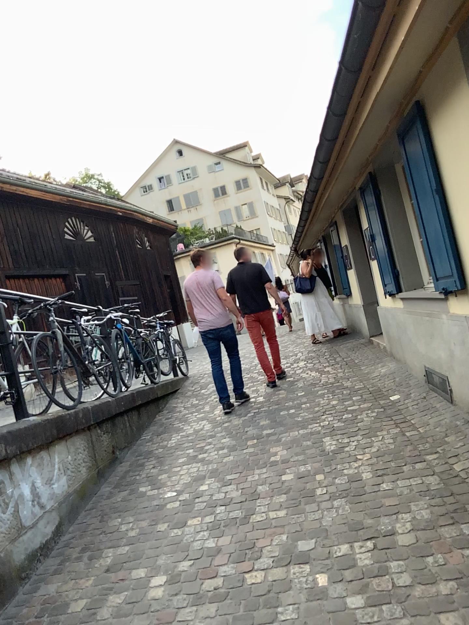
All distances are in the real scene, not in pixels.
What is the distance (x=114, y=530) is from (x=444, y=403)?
2.82 m

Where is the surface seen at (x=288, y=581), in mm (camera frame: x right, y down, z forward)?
(254, 1299, 2498)

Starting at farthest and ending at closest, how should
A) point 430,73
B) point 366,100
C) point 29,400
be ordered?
point 29,400 → point 366,100 → point 430,73

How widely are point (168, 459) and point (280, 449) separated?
1.05 m

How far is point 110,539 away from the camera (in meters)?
3.33

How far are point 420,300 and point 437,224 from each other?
0.99 meters

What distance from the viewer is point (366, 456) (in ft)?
12.0

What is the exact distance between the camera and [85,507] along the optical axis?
390 centimetres

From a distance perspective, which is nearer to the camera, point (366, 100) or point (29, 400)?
point (366, 100)

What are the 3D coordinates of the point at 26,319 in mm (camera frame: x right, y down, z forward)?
(-1664, 73, 4152)

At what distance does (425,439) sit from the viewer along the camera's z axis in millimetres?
3727

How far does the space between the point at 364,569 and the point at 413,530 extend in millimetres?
385

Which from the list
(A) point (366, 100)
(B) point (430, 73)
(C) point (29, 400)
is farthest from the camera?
(C) point (29, 400)

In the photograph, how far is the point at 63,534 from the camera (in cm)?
353

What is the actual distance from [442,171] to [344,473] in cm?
204

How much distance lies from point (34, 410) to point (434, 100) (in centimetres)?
337

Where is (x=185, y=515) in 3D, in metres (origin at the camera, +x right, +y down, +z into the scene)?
(-0.33, 1.35, 3.43)

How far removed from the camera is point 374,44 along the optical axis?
114 inches

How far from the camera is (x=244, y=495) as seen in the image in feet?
11.5

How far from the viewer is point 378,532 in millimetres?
2703

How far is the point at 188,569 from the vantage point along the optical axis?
9.18ft

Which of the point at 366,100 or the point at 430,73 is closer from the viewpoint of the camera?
the point at 430,73
